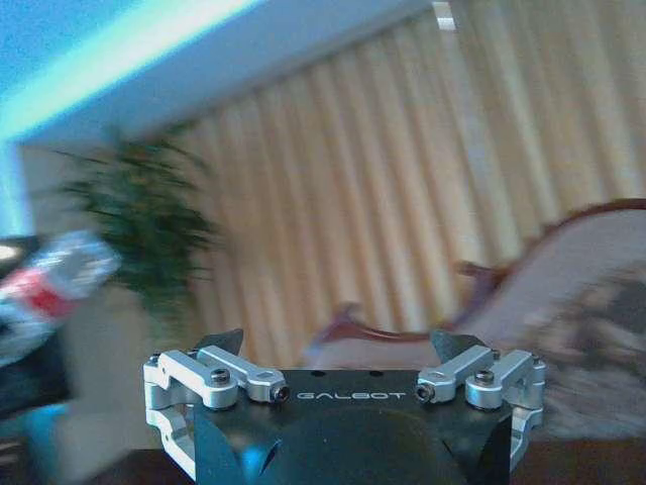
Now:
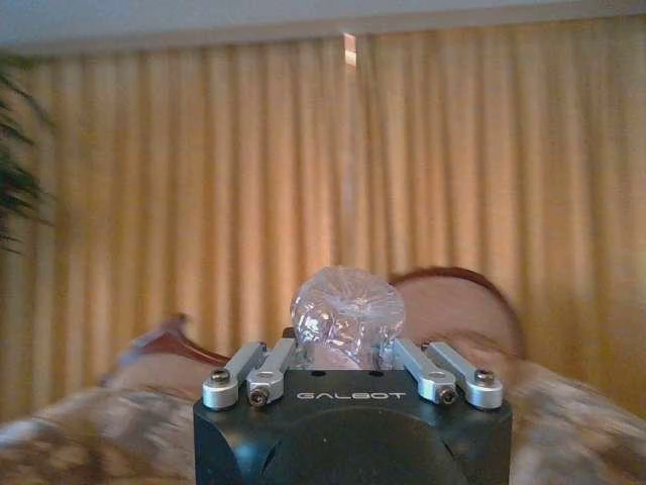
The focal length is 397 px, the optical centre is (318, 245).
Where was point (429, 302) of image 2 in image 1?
[598, 242]
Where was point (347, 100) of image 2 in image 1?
[453, 66]
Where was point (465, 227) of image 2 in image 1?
[619, 157]
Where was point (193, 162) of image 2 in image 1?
[322, 168]
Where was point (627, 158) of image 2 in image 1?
out of view
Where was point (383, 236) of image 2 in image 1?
[523, 190]
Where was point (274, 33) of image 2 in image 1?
[367, 29]
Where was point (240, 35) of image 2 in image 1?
[337, 42]
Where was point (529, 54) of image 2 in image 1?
out of view
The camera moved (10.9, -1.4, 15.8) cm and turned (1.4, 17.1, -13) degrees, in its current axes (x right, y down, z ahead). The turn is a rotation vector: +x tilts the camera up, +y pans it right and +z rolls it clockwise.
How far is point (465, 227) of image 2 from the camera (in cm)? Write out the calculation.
Same point in image 1: (619, 157)
Lens distortion: small
Without the rotation = (619, 157) rotated by (-1.4, -17.1, 13) degrees = (472, 227)
Parallax in x = 472 − 465 = 7 px, too small to triangulate
Estimated depth ≈ 208.7 cm
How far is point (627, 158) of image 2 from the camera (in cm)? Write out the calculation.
Same point in image 1: out of view, so can't triangulate
Estimated depth ≈ 201.9 cm
